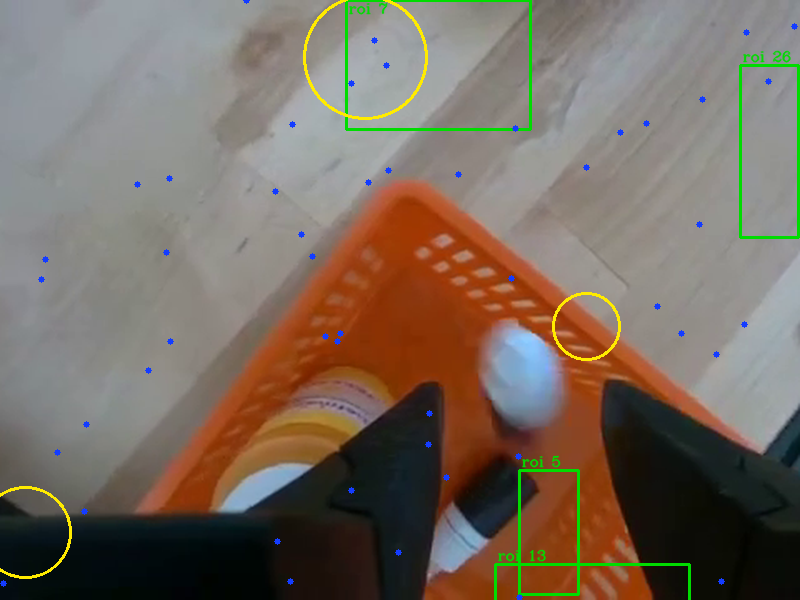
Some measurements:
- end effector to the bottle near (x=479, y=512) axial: 4 cm
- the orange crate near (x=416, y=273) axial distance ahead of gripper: 8 cm
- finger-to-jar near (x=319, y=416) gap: 5 cm
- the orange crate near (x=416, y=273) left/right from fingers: Left: 3 cm
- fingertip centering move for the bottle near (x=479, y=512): Left: 1 cm, down: 6 cm
